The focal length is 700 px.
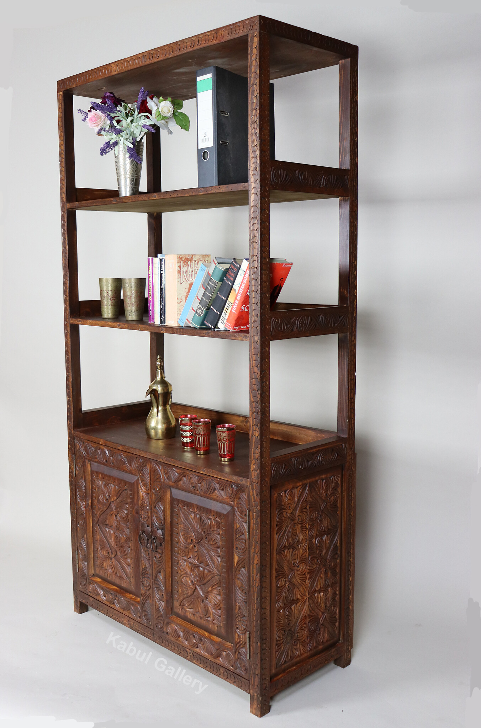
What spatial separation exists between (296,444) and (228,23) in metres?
1.99

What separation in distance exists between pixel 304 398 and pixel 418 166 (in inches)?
44.0

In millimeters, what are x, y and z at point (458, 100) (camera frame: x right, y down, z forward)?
(821, -992, 2625)

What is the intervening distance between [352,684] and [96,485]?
1.27 m

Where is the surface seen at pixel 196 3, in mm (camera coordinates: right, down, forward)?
(-208, -1705, 3297)

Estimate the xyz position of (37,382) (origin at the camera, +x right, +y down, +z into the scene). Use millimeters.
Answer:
(-1253, 113, 4301)

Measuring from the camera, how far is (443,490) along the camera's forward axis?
285cm

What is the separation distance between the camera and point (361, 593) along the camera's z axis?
3.13m

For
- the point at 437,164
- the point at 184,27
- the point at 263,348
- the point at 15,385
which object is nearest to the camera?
the point at 263,348

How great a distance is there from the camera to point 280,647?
2.37 m

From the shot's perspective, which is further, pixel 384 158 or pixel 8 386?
pixel 8 386

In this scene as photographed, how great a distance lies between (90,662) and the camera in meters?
2.70

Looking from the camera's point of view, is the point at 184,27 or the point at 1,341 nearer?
the point at 184,27

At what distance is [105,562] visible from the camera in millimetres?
2943

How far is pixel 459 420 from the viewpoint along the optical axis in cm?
278

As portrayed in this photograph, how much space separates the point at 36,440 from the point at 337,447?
246 cm

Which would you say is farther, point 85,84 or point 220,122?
point 85,84

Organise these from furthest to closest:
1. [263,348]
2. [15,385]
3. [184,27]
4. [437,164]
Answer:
[15,385] > [184,27] > [437,164] > [263,348]

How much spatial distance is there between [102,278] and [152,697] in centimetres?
165

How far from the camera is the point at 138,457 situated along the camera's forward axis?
2.69 meters

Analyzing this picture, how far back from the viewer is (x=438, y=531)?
2889mm

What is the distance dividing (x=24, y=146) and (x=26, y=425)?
1.70 meters

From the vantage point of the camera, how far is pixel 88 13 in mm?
3773
